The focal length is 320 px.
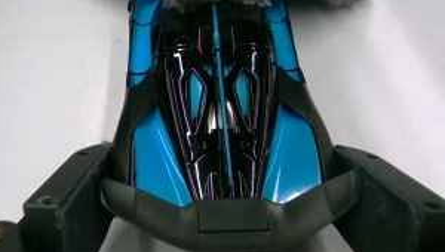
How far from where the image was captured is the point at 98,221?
0.246 feet

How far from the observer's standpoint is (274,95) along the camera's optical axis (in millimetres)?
92

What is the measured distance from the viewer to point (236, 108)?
87 mm

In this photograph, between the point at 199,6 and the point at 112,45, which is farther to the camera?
the point at 112,45

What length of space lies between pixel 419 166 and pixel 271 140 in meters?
0.075

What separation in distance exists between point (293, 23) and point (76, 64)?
108mm

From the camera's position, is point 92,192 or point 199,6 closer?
point 92,192

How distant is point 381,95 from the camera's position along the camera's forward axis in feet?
0.479

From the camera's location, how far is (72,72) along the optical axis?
0.465 feet

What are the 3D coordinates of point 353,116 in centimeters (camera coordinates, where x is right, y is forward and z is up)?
(5.4, 13.9, 0.4)

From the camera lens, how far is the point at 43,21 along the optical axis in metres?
0.158

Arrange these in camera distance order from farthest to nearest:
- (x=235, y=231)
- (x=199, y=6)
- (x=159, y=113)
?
(x=199, y=6), (x=159, y=113), (x=235, y=231)

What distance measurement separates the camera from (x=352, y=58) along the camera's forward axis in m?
0.157

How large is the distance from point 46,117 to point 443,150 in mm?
159

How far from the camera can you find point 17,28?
0.154 metres

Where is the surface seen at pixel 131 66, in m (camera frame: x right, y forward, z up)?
(-0.028, 0.097, 0.018)

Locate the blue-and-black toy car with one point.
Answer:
(219, 111)

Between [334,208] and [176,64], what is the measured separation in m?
0.055
